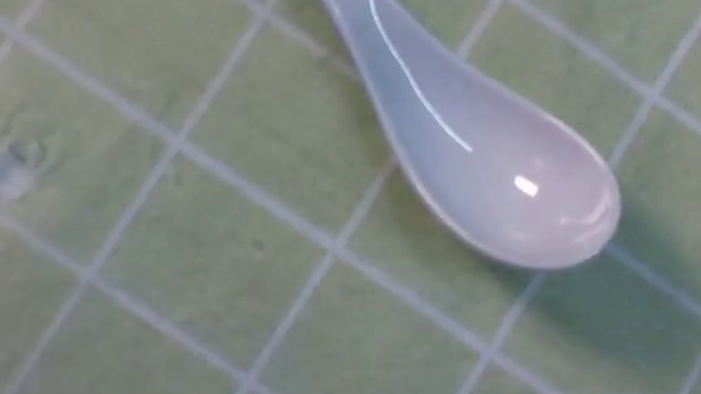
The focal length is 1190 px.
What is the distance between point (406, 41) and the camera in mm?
297

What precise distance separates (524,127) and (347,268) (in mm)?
56

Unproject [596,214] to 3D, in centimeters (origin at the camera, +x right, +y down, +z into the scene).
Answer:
(5.7, 0.4, 28.1)

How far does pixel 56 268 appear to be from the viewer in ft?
0.945

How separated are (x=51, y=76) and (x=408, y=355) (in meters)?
0.114

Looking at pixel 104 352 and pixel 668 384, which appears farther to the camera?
pixel 668 384

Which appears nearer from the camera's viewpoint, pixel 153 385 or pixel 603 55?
pixel 153 385

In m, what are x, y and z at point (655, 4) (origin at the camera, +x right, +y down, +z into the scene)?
(0.080, -0.050, 0.319)

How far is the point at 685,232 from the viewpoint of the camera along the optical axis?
1.040 ft

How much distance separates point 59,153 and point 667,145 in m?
0.157

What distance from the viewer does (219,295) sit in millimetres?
295

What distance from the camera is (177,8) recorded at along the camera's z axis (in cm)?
29.7

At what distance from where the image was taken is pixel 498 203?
287mm

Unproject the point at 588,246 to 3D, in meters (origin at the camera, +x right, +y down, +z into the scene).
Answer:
(0.055, 0.012, 0.277)

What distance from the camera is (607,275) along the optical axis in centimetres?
31.3

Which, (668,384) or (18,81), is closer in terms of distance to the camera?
(18,81)

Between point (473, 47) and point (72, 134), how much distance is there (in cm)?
10.5

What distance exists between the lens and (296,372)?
29.7 cm

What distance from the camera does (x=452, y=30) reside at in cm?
30.9

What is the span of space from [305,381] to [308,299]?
0.068 ft

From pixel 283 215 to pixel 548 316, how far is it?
2.88 inches
